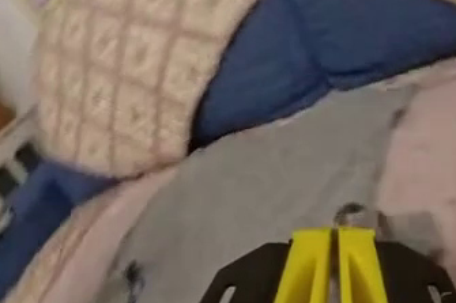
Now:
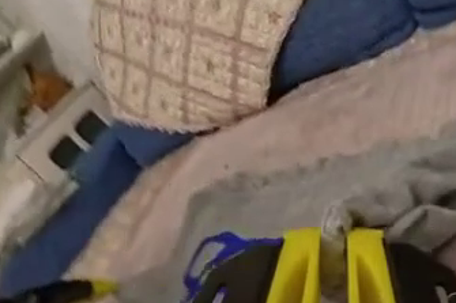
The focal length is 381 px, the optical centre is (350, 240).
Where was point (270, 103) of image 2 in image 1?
[188, 155]
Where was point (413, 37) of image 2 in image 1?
[323, 99]
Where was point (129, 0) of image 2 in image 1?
[66, 42]
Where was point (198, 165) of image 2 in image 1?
[124, 208]
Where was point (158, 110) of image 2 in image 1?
[87, 154]
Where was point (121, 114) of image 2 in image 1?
[54, 153]
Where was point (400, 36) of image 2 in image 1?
[311, 97]
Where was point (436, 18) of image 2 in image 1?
[345, 82]
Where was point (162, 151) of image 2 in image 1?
[91, 192]
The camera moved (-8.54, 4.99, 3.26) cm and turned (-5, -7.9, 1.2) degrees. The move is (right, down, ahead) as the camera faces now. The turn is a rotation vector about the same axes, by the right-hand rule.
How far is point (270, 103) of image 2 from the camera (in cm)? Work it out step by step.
Match in image 1: (188, 155)
Lens distortion: too large to triangulate
Depth by eye ≈ 88.2 cm
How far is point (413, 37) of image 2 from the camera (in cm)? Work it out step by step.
Match in image 1: (323, 99)
Lens distortion: too large to triangulate
Depth by eye ≈ 69.5 cm
